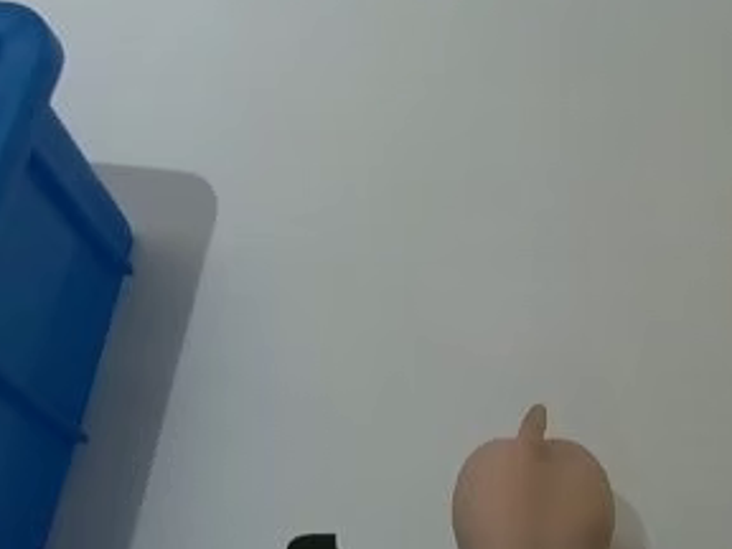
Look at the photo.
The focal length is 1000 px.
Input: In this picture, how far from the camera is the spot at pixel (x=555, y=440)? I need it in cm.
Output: 18.5 centimeters
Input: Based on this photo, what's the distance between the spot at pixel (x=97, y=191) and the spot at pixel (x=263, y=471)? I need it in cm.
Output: 8.0 centimeters
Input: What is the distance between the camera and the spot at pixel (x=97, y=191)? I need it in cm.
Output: 25.6 centimeters
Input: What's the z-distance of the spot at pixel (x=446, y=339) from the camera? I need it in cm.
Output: 24.6 centimeters
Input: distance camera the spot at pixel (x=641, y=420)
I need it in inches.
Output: 8.8 inches
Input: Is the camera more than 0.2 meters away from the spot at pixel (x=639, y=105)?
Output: yes
